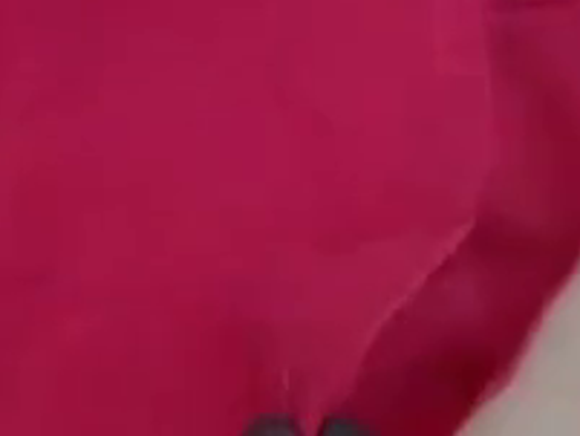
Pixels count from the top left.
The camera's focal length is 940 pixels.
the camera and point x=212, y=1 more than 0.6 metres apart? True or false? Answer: false
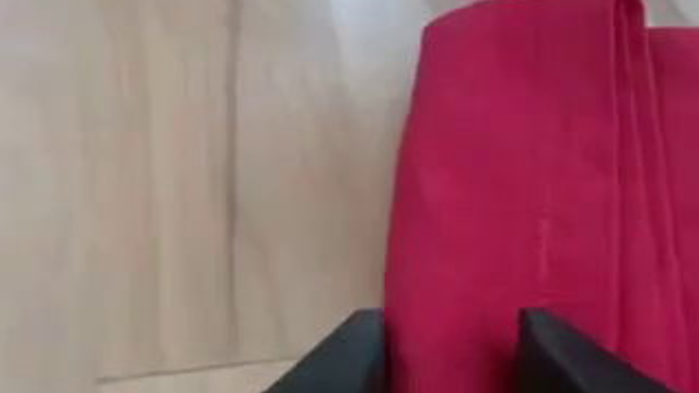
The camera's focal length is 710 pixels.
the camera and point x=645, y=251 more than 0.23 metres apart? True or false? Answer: false
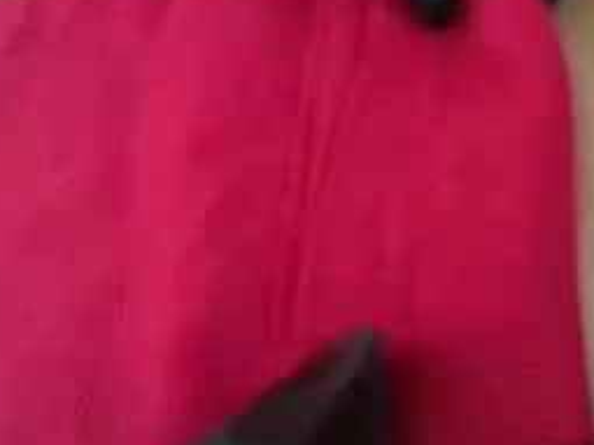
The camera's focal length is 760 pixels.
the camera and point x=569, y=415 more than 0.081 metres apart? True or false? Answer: true
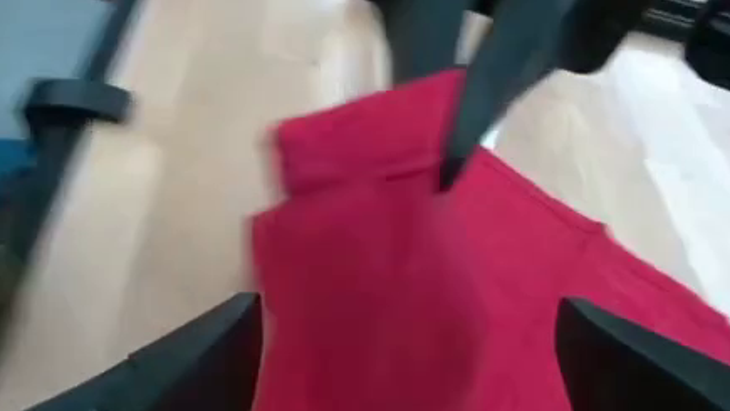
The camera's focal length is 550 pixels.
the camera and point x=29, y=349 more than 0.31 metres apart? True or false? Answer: false
